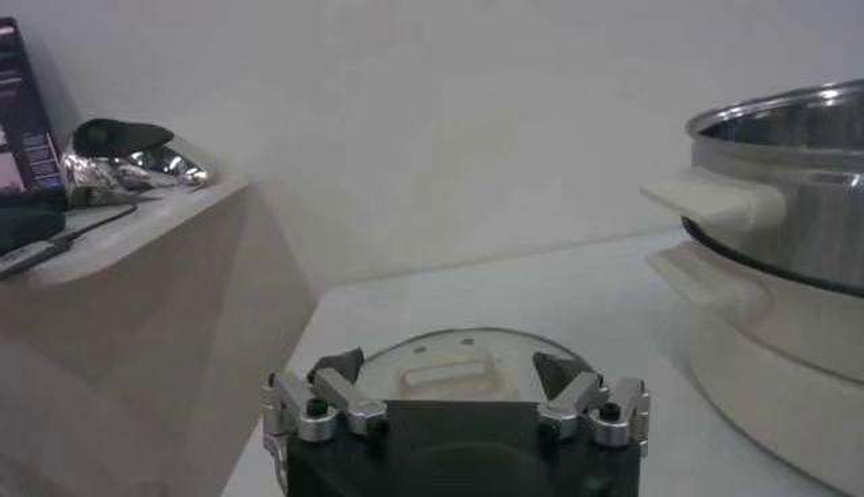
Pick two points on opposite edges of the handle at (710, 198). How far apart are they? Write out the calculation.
Actual size ≈ 7.8 cm
Endpoints: (651, 183), (783, 218)
Size in pixels = √((783 − 651)² + (218 − 183)²) = 137 px
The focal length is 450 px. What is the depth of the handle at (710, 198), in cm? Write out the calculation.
Distance = focal length × actual size ÷ size in pixels = 450 × 7.8 ÷ 137 = 25.6 cm
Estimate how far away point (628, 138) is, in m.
0.637
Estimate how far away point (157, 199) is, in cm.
56.1
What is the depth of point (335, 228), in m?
0.697
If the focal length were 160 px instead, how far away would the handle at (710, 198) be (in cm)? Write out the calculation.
Distance = focal length × actual size ÷ size in pixels = 160 × 7.8 ÷ 137 = 9.1 cm
